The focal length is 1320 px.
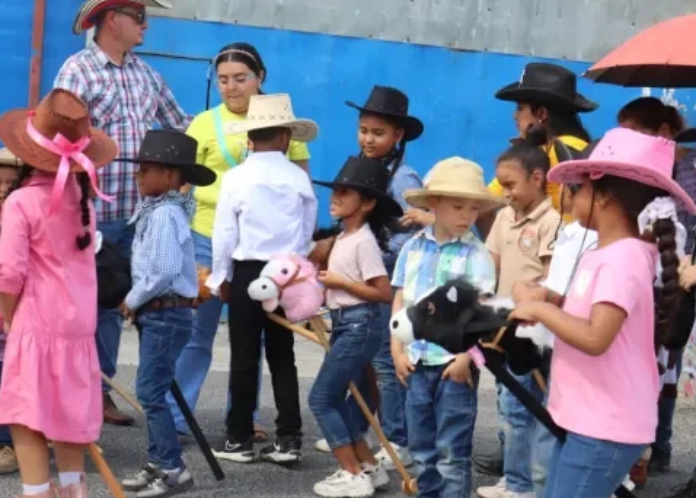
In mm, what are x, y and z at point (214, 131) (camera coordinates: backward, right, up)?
(-7122, -720, 633)

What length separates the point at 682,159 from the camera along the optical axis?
6.49m

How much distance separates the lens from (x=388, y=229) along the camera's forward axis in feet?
21.3

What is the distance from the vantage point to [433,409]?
5.41m

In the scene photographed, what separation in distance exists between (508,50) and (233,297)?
565cm

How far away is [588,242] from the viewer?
17.1ft

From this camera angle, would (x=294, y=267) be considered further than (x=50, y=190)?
Yes

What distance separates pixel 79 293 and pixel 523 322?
6.04 ft

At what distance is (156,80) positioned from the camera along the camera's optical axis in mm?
7235

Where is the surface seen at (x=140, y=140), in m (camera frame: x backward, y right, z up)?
(-6.88, -1.08, 0.57)

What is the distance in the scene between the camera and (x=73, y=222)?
506cm

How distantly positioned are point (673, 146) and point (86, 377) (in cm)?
236

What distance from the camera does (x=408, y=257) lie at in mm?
5552

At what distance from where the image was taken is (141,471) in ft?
19.8

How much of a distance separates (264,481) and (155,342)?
39.1 inches

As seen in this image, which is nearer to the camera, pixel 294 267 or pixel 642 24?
pixel 294 267

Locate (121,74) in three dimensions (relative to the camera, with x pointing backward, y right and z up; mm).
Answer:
(-7005, -1204, 925)

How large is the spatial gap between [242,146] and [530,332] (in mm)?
3288

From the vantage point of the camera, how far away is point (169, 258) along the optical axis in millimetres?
5751

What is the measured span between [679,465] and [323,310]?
7.56 feet

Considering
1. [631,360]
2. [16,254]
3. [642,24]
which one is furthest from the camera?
[642,24]

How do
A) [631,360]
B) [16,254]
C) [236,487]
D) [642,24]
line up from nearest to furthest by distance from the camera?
1. [631,360]
2. [16,254]
3. [236,487]
4. [642,24]

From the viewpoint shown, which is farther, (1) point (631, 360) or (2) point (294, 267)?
(2) point (294, 267)
